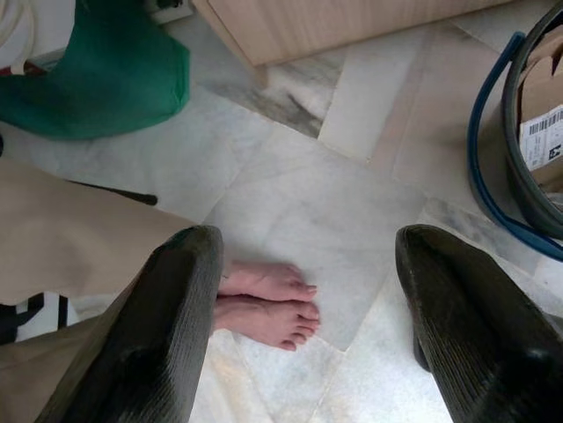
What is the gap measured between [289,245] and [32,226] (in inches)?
18.92

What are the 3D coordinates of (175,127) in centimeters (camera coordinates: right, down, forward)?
(-24.8, -18.5, 82.1)

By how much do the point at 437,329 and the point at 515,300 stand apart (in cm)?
1.9

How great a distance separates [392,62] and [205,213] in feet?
1.569

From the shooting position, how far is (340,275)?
0.663 m

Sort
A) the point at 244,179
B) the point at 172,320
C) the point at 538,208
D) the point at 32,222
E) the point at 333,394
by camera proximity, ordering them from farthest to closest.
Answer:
the point at 244,179 → the point at 333,394 → the point at 538,208 → the point at 32,222 → the point at 172,320

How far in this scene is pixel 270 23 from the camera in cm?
54.8

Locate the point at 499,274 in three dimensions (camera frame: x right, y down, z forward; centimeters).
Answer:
(4.1, 1.3, 6.9)

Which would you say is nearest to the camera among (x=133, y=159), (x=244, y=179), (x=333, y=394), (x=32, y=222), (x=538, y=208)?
(x=32, y=222)

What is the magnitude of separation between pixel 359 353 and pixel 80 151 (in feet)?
2.606

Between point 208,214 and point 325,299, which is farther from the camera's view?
point 208,214

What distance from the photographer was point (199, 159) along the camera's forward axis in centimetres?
78.5

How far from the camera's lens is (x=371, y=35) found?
626mm

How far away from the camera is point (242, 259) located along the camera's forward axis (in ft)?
2.351

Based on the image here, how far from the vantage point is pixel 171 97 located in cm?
78.5

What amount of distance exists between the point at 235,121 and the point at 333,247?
1.105 feet

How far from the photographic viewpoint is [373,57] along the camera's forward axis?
2.300 ft

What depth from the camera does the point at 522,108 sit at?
40.1 centimetres

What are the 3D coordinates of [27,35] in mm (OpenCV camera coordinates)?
(-436, -293, 615)

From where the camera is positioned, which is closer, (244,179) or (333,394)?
(333,394)

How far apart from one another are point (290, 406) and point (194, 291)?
0.675 metres

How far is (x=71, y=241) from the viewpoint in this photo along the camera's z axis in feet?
0.924

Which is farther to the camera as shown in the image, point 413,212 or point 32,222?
point 413,212
